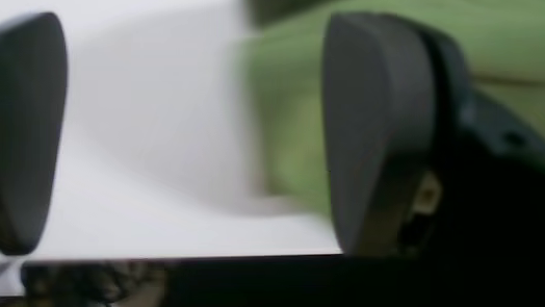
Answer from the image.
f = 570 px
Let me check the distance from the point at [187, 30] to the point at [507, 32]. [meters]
0.121 m

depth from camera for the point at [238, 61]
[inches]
9.1 in

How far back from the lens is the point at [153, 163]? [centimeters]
25.1 cm

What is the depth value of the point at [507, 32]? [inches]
8.3 in

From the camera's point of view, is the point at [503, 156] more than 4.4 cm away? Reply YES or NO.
YES

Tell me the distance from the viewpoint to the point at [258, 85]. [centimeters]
23.3 cm

